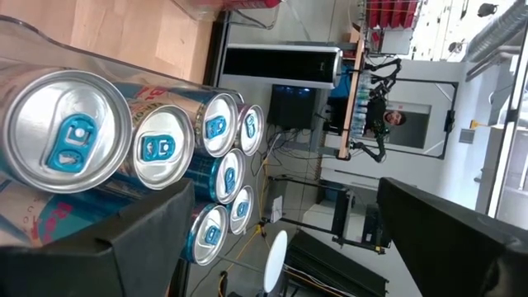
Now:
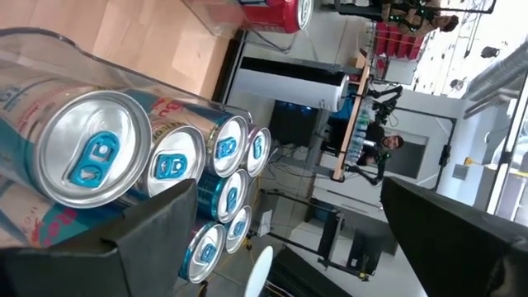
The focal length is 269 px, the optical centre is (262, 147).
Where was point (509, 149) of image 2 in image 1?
[515, 107]
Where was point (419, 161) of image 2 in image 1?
[424, 130]
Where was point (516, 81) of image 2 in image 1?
[516, 36]
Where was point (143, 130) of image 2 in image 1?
[122, 112]
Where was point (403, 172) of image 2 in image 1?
[408, 142]
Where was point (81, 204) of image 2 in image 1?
[65, 189]
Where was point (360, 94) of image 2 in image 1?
[357, 69]
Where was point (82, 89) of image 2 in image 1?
[46, 70]
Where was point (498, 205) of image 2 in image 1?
[508, 164]
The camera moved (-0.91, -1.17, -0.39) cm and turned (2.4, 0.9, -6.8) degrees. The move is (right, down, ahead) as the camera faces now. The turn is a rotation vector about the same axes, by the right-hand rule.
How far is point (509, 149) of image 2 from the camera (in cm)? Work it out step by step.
Same point in image 1: (515, 107)
Lens distortion: small
Corrected for the turn = (515, 107) rotated by (-2.4, -0.9, 6.8) degrees = (509, 148)
Shift in y = 148 - 149 = -1 px, too small to triangulate
Estimated depth ≈ 255.8 cm
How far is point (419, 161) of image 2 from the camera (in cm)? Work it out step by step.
Same point in image 1: (424, 130)
Lens distortion: small
Corrected for the turn = (424, 130) rotated by (-2.4, -0.9, 6.8) degrees = (418, 160)
Shift in x = 418 - 419 = -1 px, too small to triangulate
Estimated depth ≈ 362.4 cm
